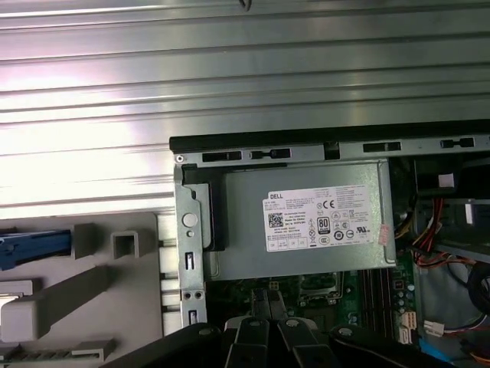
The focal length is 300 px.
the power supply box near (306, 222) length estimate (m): 0.121
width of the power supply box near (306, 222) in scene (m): 0.078
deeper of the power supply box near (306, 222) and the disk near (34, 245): disk
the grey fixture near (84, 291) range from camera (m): 0.309
